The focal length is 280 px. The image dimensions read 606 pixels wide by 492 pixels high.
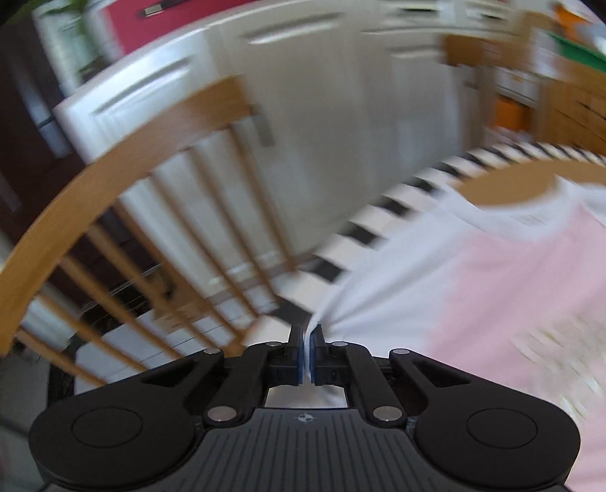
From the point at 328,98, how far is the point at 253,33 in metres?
0.30

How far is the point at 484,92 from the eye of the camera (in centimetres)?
77.6

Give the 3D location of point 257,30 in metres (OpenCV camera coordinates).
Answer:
(-0.122, -0.582, 0.529)

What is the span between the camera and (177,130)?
29.3 centimetres

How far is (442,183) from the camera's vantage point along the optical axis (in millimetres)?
277

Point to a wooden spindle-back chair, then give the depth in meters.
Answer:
[114,159], 0.270 meters

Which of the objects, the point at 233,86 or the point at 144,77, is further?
the point at 144,77

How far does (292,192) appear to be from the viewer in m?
0.92

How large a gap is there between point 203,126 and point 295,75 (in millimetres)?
497

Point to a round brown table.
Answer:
[507, 186]

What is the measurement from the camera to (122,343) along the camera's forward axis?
1.23m

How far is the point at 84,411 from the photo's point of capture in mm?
47

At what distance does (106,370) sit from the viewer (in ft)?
3.77

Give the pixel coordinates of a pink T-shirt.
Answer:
[511,288]

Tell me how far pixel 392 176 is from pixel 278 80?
57.2 cm

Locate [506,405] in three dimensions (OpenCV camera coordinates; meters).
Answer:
(0.051, 0.037, 0.052)

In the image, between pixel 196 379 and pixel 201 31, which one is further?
pixel 201 31

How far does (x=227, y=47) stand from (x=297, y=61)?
19.4 cm

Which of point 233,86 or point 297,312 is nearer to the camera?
point 297,312

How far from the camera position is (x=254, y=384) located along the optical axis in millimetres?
73
